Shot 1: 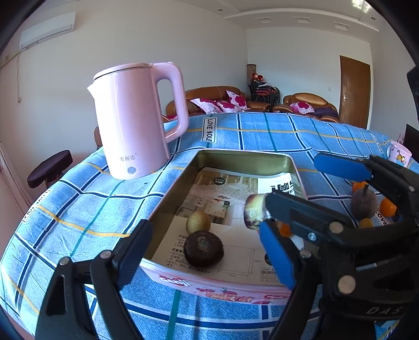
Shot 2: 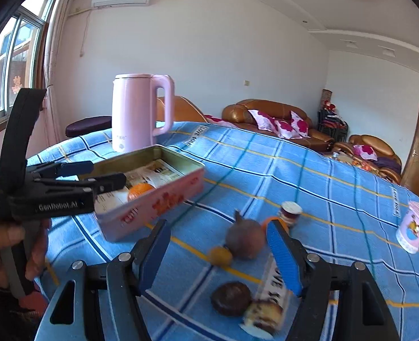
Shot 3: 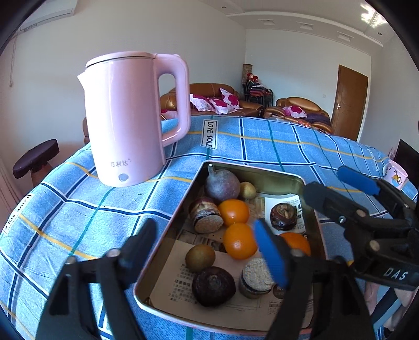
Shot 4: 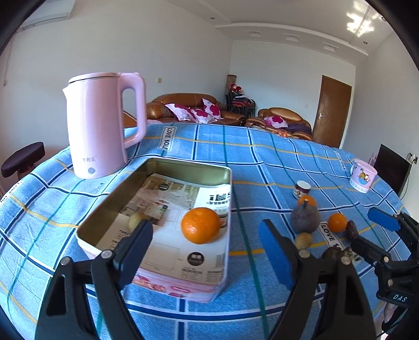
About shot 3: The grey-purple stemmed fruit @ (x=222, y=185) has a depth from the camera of 196 mm.
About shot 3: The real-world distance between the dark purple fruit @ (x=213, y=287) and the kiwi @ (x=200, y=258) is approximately 31 mm.
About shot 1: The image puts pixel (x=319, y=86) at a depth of 2683 mm.
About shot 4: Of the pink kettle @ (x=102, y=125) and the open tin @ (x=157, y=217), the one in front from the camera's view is the open tin.
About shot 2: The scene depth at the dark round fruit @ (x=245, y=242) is 174 mm.
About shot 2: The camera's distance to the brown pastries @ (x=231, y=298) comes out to 122 mm.
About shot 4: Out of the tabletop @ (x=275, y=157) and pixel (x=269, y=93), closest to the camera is the tabletop @ (x=275, y=157).
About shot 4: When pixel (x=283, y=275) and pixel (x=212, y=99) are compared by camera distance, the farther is pixel (x=212, y=99).
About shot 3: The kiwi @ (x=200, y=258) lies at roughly 130 mm from the camera.
